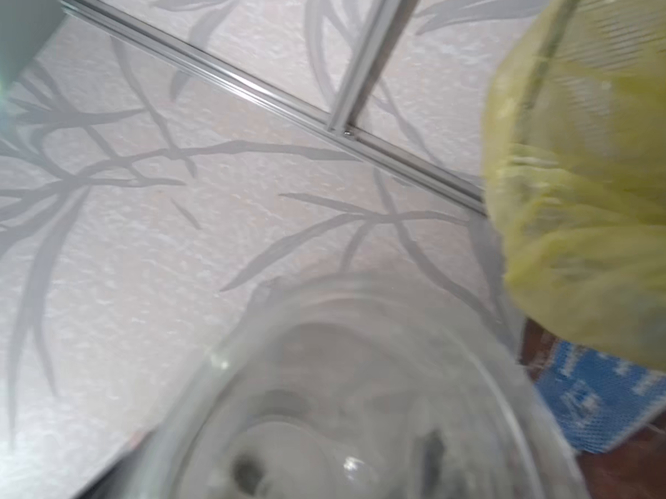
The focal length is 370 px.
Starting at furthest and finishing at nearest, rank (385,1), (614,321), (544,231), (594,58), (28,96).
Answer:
(28,96), (385,1), (594,58), (544,231), (614,321)

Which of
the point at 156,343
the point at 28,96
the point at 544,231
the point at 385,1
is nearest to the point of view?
the point at 544,231

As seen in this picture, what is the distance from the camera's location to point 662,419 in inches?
15.22

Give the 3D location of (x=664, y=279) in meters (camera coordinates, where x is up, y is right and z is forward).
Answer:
(-0.006, 0.078, 0.100)

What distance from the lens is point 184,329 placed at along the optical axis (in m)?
0.566

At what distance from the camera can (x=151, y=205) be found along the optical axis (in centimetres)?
59.7

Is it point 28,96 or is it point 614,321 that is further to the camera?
point 28,96

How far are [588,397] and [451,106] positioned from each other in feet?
1.267

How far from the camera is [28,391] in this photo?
1.615ft

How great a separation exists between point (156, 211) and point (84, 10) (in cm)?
38.7

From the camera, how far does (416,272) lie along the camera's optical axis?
684 mm

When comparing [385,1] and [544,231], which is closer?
[544,231]

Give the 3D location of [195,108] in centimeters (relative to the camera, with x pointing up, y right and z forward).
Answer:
(24.3, -25.6, 65.7)

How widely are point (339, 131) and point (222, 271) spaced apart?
1.010ft

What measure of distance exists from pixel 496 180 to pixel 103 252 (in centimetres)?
57.6

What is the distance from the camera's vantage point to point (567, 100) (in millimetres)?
223

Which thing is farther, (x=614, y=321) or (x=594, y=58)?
(x=594, y=58)

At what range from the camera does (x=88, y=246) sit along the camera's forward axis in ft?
1.824

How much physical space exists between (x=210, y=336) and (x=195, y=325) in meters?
0.029

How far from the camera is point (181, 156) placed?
630mm

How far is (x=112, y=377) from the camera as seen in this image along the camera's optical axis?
1.722ft

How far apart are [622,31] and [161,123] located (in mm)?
630

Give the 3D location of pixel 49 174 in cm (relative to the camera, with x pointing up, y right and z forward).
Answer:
(11.7, -47.3, 56.7)
